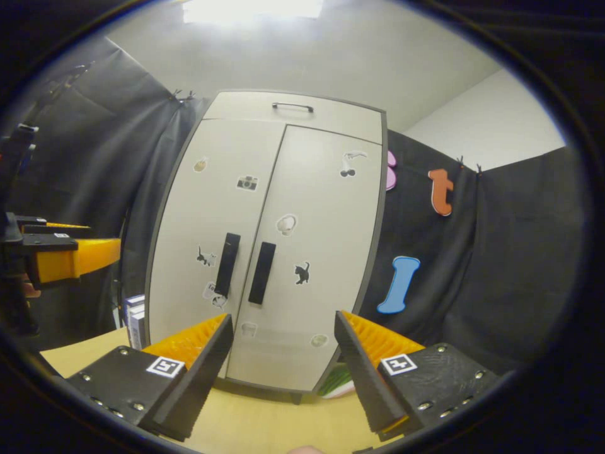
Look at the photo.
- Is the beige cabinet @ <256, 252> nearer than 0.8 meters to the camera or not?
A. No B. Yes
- B. Yes
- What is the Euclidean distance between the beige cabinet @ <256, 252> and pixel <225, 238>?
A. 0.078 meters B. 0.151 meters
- A. 0.078 meters
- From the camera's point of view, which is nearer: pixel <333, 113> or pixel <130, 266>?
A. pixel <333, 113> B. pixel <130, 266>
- A. pixel <333, 113>
